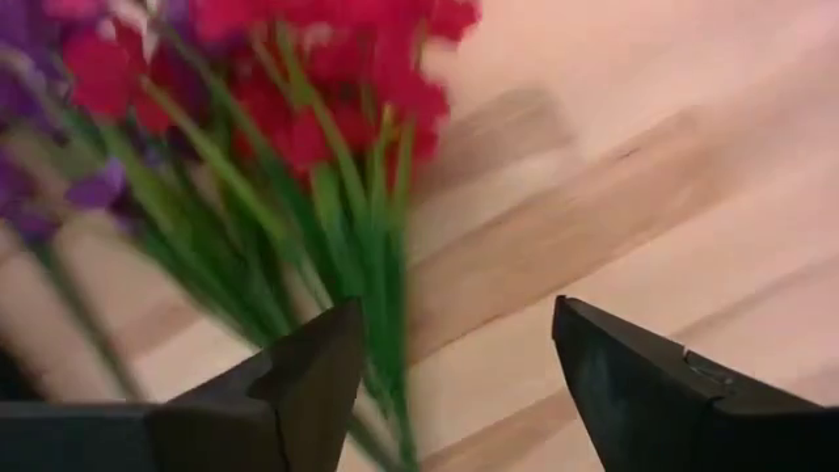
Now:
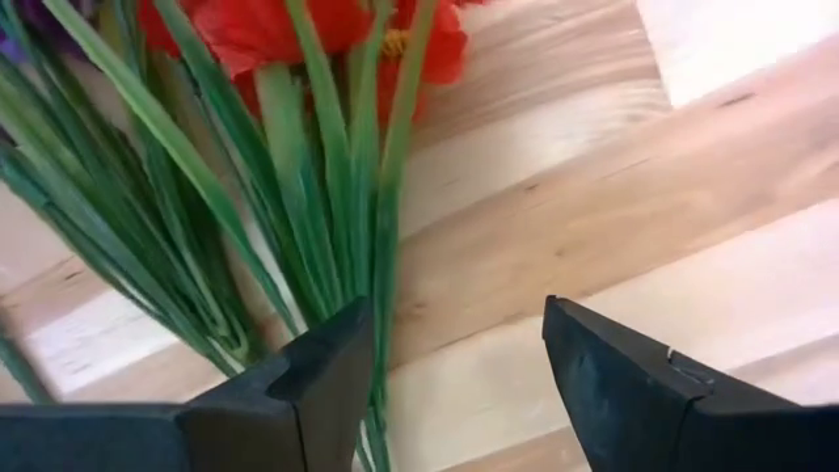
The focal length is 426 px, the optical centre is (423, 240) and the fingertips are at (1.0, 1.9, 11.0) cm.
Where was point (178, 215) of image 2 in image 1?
[257, 263]
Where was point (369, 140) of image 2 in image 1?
[380, 204]
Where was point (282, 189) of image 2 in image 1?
[326, 239]
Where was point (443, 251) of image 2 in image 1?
[439, 274]
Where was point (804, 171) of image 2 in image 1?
[677, 199]
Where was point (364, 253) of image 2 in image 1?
[386, 278]
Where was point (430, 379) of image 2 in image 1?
[438, 371]
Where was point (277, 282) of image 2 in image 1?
[325, 304]
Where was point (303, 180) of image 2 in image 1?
[341, 231]
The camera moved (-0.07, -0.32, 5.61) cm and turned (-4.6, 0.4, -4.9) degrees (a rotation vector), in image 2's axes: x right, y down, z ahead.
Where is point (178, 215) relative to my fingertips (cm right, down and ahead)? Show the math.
Same point in image 1: (257, 263)
Lens distortion: small
Corrected for the turn = (257, 263) rotated by (4.6, -0.4, 4.9) degrees = (254, 214)
Parallax in x = 254 - 178 = 76 px
Pixels from centre = 254 - 423 = -169 px
Depth = (focal length * move right - pixels from centre * move ahead) / parallax = (426 * (-0.07) - (-169) * 5.61) / 76 = (-29.82 - (-948.09)) / 76 = 918.27 / 76 = 12.1 cm
Right of the camera = (x - centre x) * depth / focal length = (178 - 423) * 12.1 / 426 = -7.0 cm
Down from the camera = (y - centre y) * depth / focal length = (215 - 240) * 12.1 / 426 = -0.7 cm
Offset = (right, down, depth) - fingertips = (-7.0, -0.7, 12.1) - (1.0, 1.9, 11.0) = (-8.0, -2.6, 1.1) cm
Between the fingers? no
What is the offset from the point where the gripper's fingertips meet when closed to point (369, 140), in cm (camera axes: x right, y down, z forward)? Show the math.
Same point in image 1: (380, 204)
Lens distortion: small
Corrected for the turn = (380, 204) rotated by (4.6, -0.4, 4.9) degrees = (381, 166)
Parallax in y = 166 - 140 = 26 px
Pixels from centre = 166 - 240 = -74 px
Depth = (focal length * move down - pixels from centre * move ahead) / parallax = (426 * (-0.32) - (-74) * 5.61) / 26 = (-136.32 - (-415.14)) / 26 = 278.82 / 26 = 10.7 cm
Right of the camera = (x - centre x) * depth / focal length = (369 - 423) * 10.7 / 426 = -1.4 cm
Down from the camera = (y - centre y) * depth / focal length = (140 - 240) * 10.7 / 426 = -2.5 cm
Offset = (right, down, depth) - fingertips = (-1.4, -2.5, 10.7) - (1.0, 1.9, 11.0) = (-2.4, -4.4, -0.3) cm
Between the fingers? no
